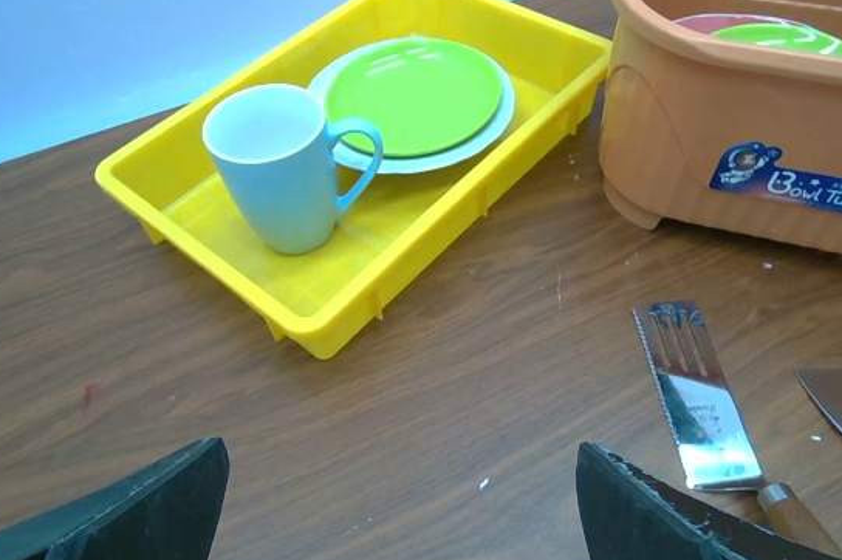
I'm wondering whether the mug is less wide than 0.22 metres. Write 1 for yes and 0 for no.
1
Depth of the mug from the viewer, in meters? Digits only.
0.425
